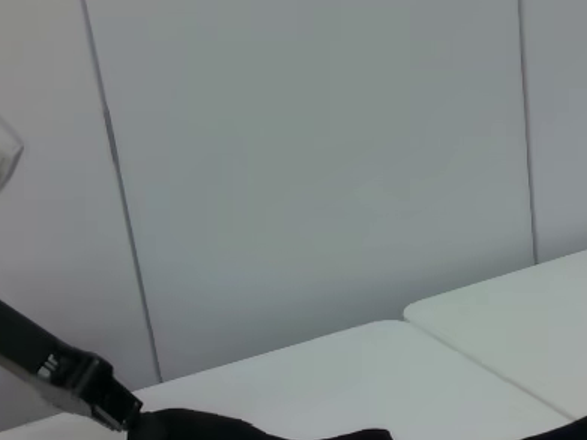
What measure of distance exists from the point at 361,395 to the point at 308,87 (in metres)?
0.29

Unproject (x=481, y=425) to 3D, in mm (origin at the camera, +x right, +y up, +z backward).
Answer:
(131, -144, -637)

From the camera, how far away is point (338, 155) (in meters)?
0.86

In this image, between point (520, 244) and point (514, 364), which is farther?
point (520, 244)

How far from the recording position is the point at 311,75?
0.83 metres

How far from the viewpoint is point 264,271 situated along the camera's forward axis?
34.24 inches

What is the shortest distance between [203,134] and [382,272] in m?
0.23

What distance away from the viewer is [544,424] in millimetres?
626

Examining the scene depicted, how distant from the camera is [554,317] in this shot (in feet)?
2.61

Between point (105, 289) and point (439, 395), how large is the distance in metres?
0.32

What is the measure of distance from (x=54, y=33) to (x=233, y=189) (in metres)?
0.20

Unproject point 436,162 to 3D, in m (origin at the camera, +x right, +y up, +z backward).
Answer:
(0.141, 0.056, -0.893)

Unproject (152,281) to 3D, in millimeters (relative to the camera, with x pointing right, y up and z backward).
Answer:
(-129, -56, -840)

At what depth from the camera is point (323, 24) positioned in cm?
81.9

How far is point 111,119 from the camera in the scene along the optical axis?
787 mm

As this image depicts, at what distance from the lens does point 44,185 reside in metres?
0.79

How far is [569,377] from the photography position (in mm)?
685

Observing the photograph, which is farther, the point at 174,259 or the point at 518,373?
the point at 174,259

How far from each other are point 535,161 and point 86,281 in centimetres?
46.1

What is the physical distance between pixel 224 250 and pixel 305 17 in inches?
8.90

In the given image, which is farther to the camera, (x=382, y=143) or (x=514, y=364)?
(x=382, y=143)
